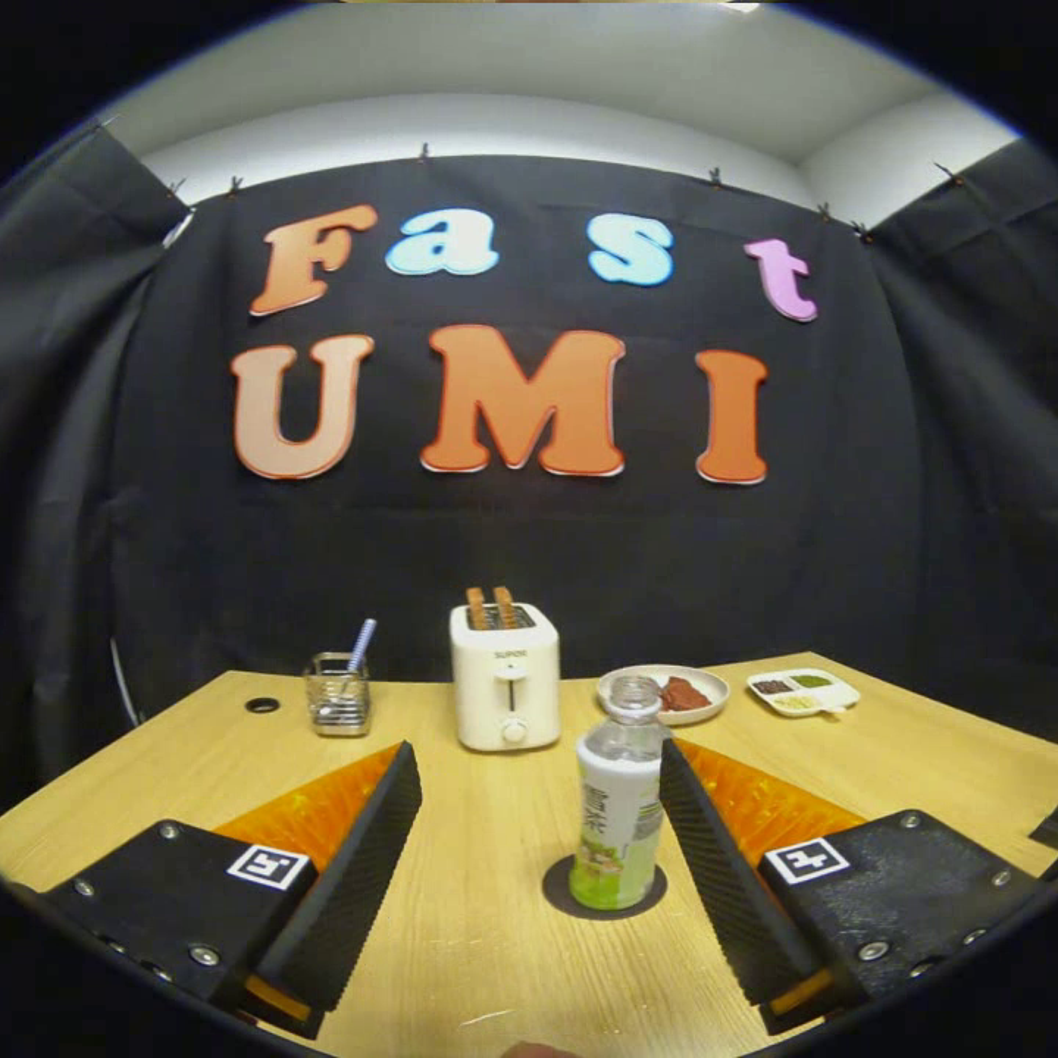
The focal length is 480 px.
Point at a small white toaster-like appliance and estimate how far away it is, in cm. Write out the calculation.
Location: (506, 659)
Opposite edges: (452, 680), (559, 671)
Span in pixels = √((559 − 452)² + (680 − 671)²) = 107 px
Real span ≈ 11.6 cm
Depth = focal length × real span / span in pixels = 480 × 11.6 / 107 = 52.0 cm
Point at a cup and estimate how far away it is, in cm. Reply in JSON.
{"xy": [335, 681], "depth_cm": 53.7}
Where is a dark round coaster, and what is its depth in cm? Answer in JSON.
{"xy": [559, 894], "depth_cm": 26.1}
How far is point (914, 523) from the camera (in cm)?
96.9
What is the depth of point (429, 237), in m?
0.801
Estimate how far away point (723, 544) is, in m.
0.888
